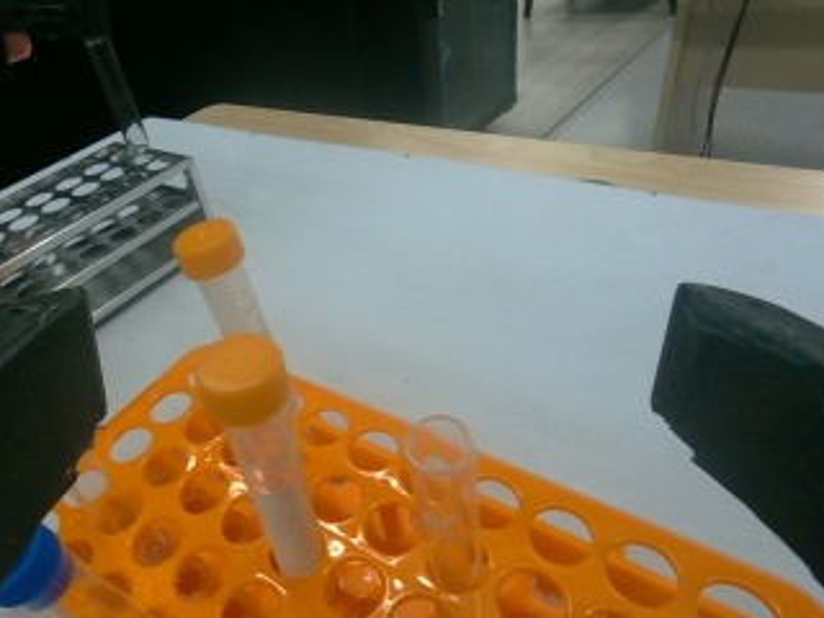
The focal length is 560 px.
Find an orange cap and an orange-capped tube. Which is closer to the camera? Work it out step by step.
Orange cap: at (209, 251), depth: about 17.3 cm
Orange-capped tube: at (243, 384), depth: about 12.1 cm
Comparison: 12.1 < 17.3
Closer: orange-capped tube
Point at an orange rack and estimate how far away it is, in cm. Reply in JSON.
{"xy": [585, 562], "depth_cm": 15.8}
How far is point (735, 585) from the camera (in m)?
0.148
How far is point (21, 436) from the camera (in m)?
0.069
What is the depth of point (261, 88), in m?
1.510
